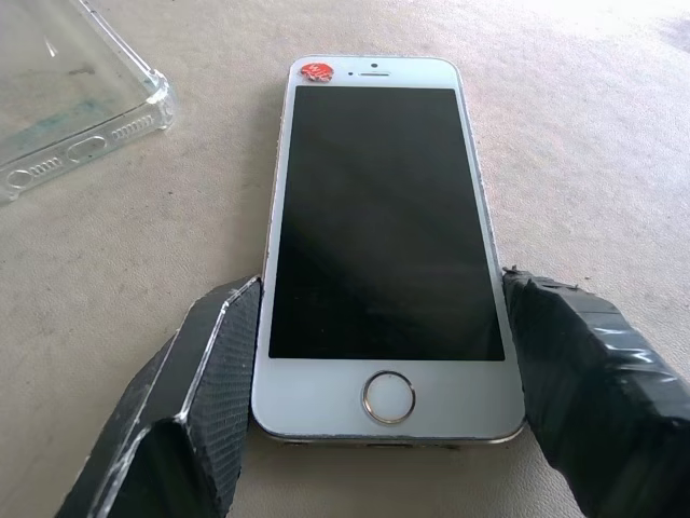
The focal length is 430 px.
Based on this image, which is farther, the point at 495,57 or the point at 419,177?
the point at 495,57

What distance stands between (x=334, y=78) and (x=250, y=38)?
55 millimetres

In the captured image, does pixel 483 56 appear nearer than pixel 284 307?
No

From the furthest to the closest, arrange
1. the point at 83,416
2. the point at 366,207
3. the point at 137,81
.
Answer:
the point at 137,81
the point at 366,207
the point at 83,416

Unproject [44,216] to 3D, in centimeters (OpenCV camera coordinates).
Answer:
(-8.3, -1.2, 11.8)

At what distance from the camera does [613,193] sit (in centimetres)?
12.6

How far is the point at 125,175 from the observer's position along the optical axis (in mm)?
126

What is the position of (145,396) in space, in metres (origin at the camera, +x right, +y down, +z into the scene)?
(-0.028, 0.020, 0.060)

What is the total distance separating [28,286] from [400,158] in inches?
4.05

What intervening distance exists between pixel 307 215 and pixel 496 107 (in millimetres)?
86

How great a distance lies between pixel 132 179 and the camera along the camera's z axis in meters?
0.125

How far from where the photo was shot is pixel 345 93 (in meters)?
0.132

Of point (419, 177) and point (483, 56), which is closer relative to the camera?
point (419, 177)

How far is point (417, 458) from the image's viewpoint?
3.56 inches

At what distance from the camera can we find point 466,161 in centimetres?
11.8

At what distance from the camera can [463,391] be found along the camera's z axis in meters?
0.084

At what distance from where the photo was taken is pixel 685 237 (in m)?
0.116

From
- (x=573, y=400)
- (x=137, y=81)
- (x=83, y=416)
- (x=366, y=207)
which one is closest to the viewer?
(x=573, y=400)

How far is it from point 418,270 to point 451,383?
27 millimetres

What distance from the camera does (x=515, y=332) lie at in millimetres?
91

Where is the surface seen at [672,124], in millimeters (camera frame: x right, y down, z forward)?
(113, -45, 142)

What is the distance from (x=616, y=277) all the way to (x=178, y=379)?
4.27 inches

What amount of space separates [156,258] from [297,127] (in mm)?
53
